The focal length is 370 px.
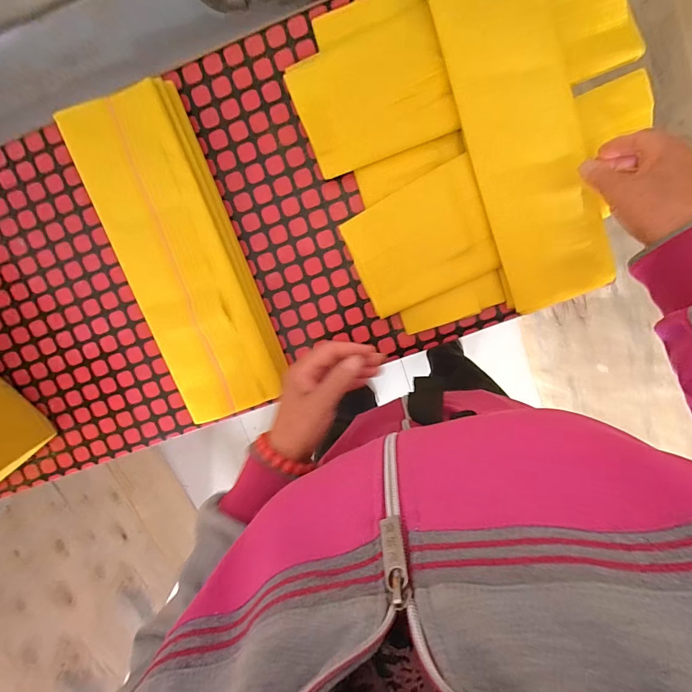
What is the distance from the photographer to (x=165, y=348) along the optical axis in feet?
1.46

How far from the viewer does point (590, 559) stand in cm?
14.1

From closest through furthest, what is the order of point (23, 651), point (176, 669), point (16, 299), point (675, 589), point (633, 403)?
1. point (675, 589)
2. point (176, 669)
3. point (16, 299)
4. point (23, 651)
5. point (633, 403)

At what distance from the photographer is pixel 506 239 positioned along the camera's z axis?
16.07 inches

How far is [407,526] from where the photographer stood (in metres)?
0.18

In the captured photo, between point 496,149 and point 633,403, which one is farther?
point 633,403

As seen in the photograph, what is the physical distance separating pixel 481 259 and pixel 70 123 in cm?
47.6

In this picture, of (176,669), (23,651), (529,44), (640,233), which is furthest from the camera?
(23,651)

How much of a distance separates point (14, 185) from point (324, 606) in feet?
2.07

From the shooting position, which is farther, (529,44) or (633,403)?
(633,403)

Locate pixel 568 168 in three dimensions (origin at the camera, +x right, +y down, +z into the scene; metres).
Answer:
(0.239, -0.190, 0.393)

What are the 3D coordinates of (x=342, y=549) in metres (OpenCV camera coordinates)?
(-0.001, 0.106, 0.188)

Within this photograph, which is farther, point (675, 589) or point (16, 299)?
point (16, 299)

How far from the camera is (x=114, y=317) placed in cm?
47.8

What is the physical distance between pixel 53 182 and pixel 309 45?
1.192 feet

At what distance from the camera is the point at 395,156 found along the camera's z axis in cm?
42.6

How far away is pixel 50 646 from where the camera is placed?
2.311ft

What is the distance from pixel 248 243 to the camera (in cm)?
45.9

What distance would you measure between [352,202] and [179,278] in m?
0.22

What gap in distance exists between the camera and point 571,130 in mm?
392

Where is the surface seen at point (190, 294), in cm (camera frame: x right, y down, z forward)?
(-17.7, -5.9, 42.5)

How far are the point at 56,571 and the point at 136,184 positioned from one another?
2.765ft

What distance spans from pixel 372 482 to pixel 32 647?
89.3 cm
